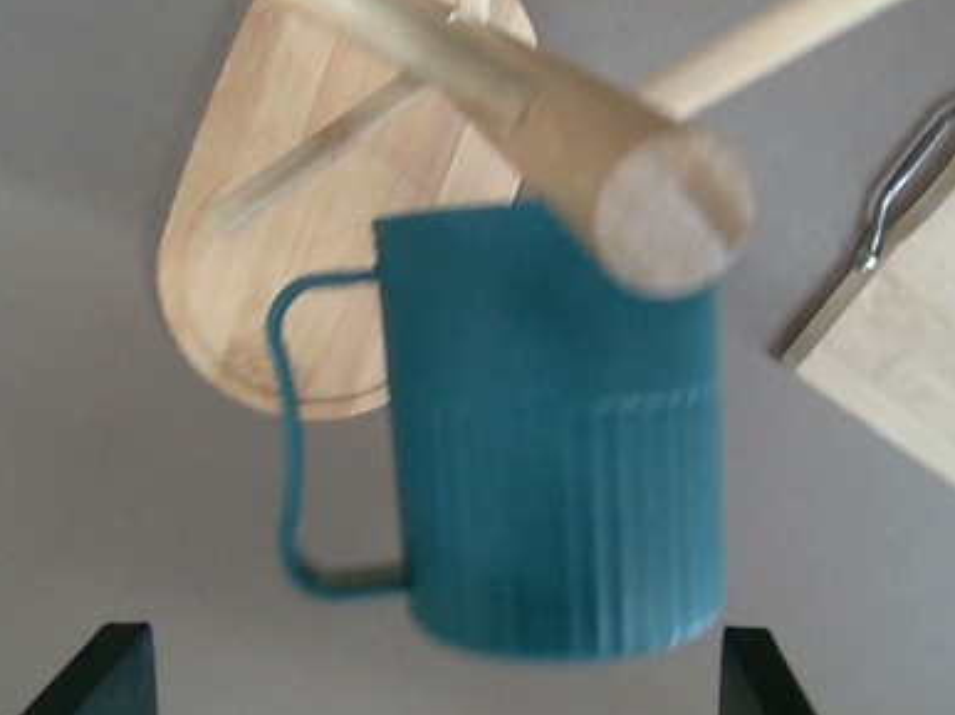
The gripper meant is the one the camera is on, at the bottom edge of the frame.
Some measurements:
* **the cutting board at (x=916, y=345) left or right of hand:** right
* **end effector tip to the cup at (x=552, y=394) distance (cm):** 5.6
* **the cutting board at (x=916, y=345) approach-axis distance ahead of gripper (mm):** 334
